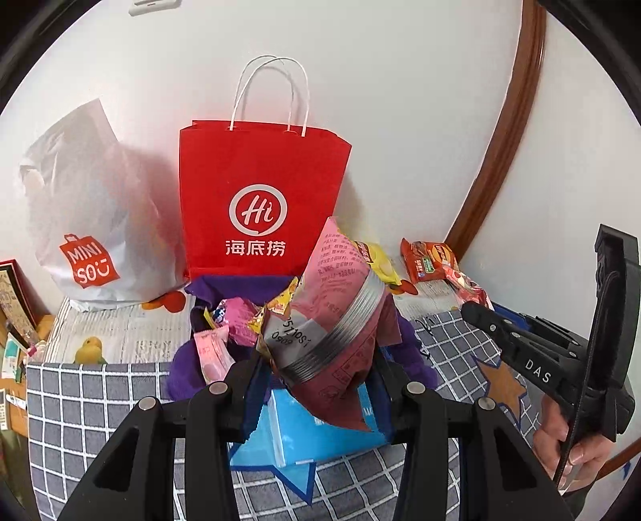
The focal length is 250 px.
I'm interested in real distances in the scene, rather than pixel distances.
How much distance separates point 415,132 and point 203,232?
1.452ft

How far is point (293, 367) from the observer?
0.092 metres

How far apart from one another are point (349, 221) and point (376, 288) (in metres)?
0.455

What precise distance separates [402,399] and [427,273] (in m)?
0.544

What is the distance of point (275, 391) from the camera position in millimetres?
241

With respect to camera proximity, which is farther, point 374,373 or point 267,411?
point 267,411

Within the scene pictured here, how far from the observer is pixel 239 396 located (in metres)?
0.074

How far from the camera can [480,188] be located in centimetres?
53.1

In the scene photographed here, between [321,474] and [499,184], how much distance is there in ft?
2.422

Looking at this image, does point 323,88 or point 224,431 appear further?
point 323,88

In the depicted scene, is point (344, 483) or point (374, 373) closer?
point (374, 373)

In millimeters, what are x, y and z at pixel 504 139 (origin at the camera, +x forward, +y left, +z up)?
(418, -487, 356)

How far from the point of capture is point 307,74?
0.292m

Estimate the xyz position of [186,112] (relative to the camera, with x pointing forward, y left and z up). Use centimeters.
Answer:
(27.6, 19.9, 25.4)

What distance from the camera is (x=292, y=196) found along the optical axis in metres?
0.333

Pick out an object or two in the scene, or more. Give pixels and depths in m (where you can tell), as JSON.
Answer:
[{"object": "dark pink snack bag", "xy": [336, 304], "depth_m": 0.091}, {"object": "blue box", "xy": [301, 433], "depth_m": 0.209}, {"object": "red paper Haidilao bag", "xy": [260, 200], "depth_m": 0.324}, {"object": "purple cloth bag", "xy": [240, 284], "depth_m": 0.396}, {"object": "grey Miniso bag", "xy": [87, 239]}, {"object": "grey checked bedsheet", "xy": [100, 400]}]

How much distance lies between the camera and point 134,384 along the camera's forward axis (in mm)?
230

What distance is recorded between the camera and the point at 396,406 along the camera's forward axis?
0.069 metres
